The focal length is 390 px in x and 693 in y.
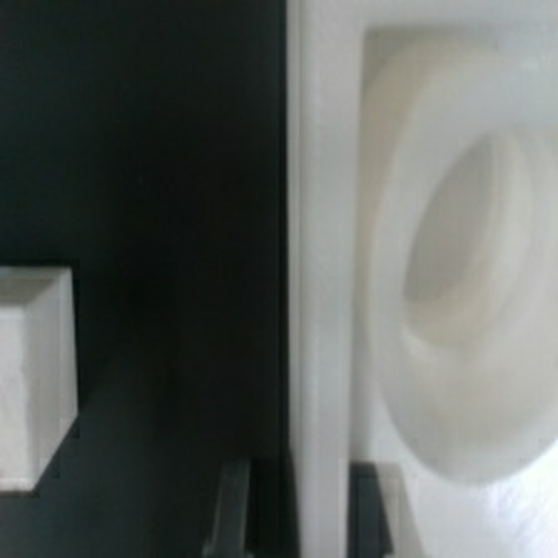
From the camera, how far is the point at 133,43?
126mm

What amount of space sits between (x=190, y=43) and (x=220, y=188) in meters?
0.027

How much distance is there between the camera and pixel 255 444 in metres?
0.142

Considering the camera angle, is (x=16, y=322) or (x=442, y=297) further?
(x=442, y=297)

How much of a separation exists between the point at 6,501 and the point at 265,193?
0.111 metres

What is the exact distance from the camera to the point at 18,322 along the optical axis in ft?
0.344

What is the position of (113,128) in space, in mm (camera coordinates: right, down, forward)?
(-55, -27, 128)

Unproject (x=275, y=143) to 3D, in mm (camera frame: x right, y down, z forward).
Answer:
(-3, -25, 132)

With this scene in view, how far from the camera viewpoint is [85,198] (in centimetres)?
13.0

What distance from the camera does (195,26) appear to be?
0.126 meters

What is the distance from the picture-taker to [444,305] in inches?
5.22

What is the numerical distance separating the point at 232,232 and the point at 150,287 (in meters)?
0.030

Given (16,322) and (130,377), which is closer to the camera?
(16,322)

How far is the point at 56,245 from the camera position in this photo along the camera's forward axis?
13.1cm

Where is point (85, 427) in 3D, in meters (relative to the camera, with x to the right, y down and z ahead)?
(-0.069, 0.030, 0.139)

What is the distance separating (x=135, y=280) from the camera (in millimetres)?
134

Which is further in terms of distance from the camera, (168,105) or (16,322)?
(168,105)

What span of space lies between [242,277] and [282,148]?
1.13 inches

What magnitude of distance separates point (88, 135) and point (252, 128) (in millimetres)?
53

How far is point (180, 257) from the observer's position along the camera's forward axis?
0.134m

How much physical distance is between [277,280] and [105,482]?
7.4 centimetres
